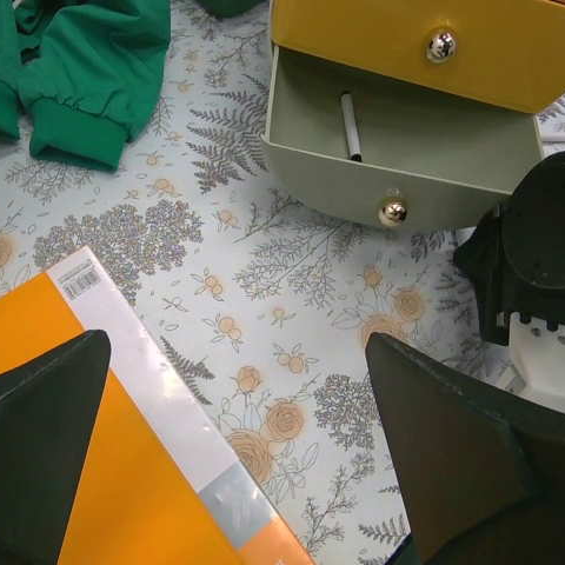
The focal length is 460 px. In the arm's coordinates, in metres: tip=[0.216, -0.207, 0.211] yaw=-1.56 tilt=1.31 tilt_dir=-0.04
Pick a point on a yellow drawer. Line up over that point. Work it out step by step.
Yellow drawer: at (524, 50)
Where the gripper would land: (188, 420)
Gap right in the picture ≈ 0.198 m
Gap up in the picture ≈ 0.227 m
Picture right, in the arm's axes = (cos(yaw), sin(yaw)) = (cos(-1.56), sin(-1.56)) = (0.011, -1.000)
Picture up, in the arm's axes = (-sin(yaw), cos(yaw)) = (1.000, 0.011)
Move = gap right × picture right + gap up × picture up = 0.198 × (0.011, -1.000) + 0.227 × (1.000, 0.011) = (0.229, -0.196) m
Goal = tip + move = (0.216, -0.207) + (0.229, -0.196) = (0.445, -0.403) m
Distance to move = √(0.229² + (-0.196)²) = 0.301 m
Already lined up (within 0.02 m)? 0.301 ≥ 0.02, so no
